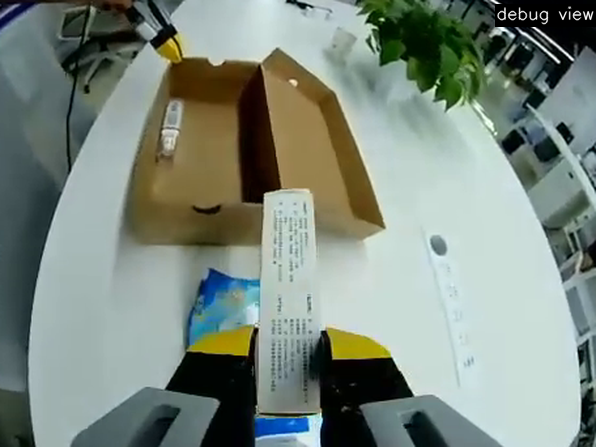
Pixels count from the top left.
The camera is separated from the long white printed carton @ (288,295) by 116 mm.
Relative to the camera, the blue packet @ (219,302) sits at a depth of 252 mm.
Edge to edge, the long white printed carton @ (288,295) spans 26 mm.
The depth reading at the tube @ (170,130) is 365 mm.
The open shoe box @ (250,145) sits 421 mm from the camera.
